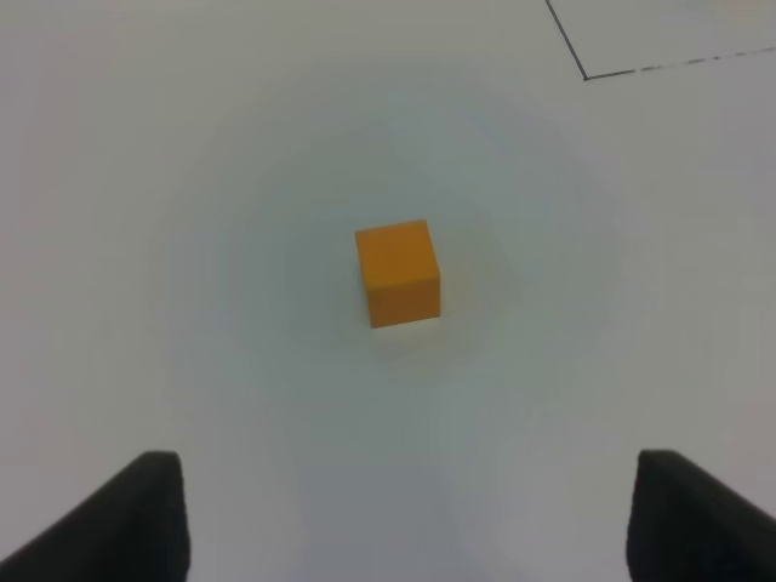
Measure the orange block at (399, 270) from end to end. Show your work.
Physical size ≈ 5.2 cm
Opposite edges: (392, 226), (409, 321)
Apparent size = √((409 - 392)² + (321 - 226)²) = 97 px
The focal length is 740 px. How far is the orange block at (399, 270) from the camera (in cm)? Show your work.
Distance = focal length × physical size / apparent size = 740 × 5.2 / 97 = 39.7 cm
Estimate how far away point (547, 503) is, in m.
0.341
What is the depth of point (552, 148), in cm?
46.9
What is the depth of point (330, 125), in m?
0.494
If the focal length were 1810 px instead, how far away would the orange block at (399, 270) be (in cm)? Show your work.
Distance = focal length × physical size / apparent size = 1810 × 5.2 / 97 = 97.0 cm
